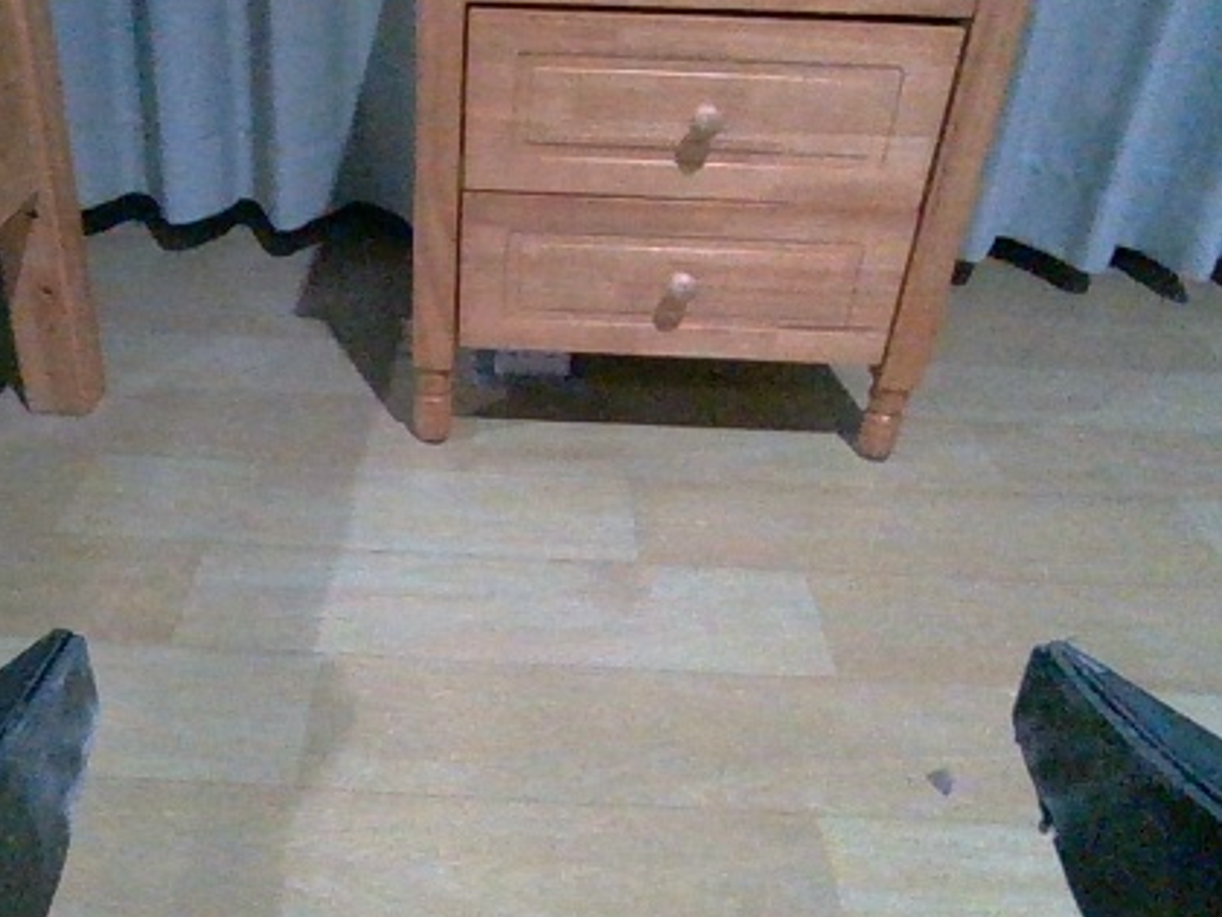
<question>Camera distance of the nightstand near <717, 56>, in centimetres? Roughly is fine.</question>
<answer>86 centimetres</answer>
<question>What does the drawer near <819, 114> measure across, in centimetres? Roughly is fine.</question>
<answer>13 centimetres</answer>
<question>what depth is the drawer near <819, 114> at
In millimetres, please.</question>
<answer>874 millimetres</answer>
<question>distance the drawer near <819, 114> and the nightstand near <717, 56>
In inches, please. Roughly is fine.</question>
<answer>4 inches</answer>
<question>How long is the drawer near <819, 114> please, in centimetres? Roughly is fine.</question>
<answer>36 centimetres</answer>
